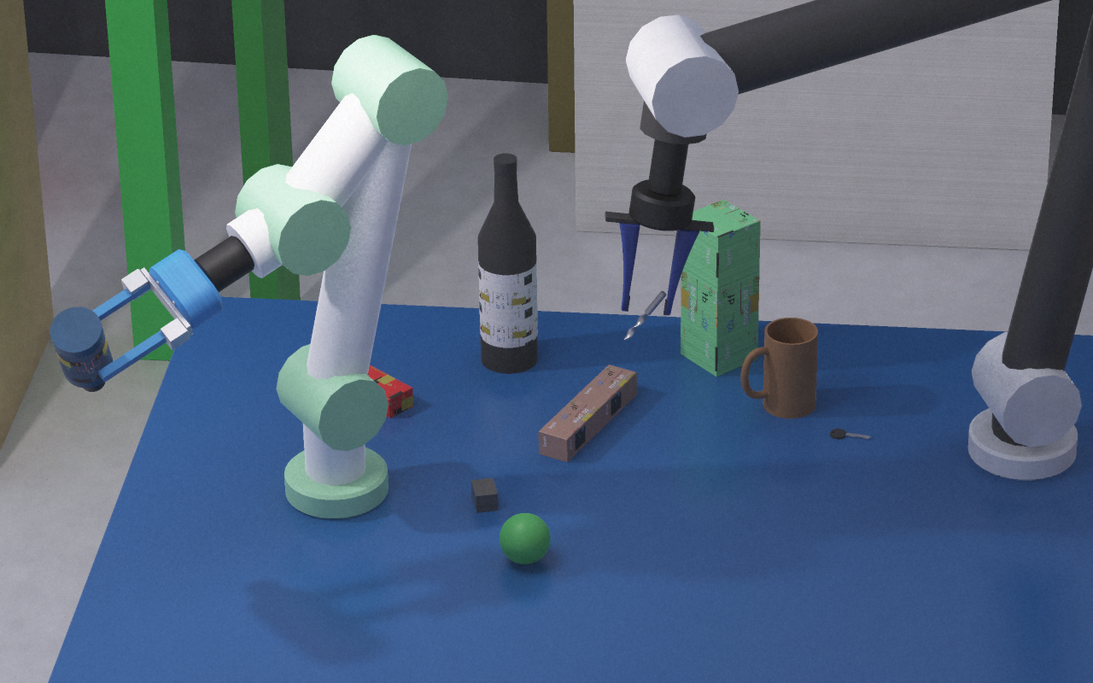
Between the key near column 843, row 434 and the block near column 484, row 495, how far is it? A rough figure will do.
That's roughly 0.5 metres.
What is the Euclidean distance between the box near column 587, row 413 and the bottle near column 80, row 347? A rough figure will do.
approx 0.8 metres
